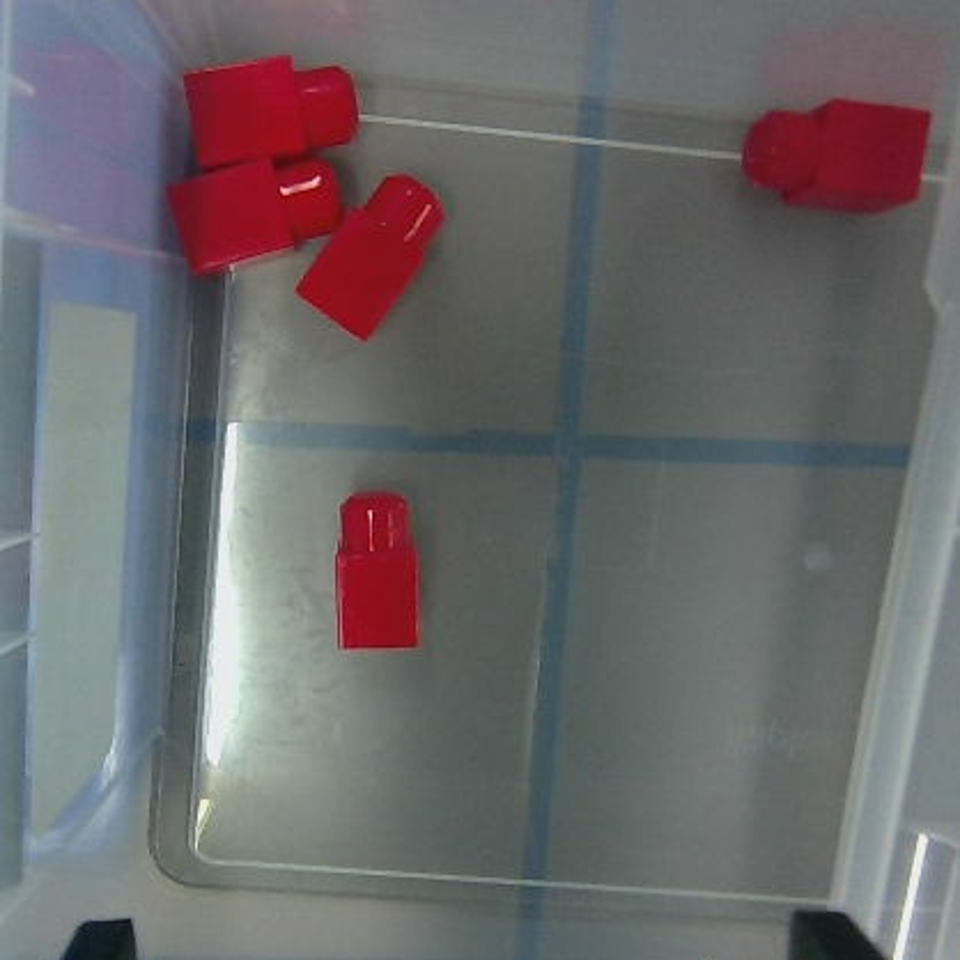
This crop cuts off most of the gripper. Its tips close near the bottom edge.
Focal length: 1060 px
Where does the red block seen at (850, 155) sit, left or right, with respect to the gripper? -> right
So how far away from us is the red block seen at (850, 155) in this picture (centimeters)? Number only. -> 37.6
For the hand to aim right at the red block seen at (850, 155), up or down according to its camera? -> up
